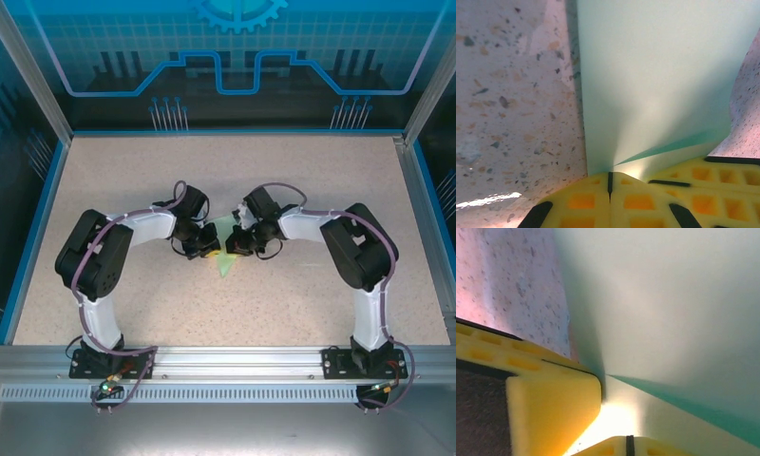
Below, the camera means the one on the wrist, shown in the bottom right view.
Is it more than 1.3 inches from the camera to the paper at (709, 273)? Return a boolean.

true

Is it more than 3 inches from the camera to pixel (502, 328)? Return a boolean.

true

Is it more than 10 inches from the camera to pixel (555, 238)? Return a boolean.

false

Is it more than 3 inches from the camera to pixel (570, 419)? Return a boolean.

true

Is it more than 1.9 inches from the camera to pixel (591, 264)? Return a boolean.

true

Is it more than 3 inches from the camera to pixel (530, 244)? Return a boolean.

true

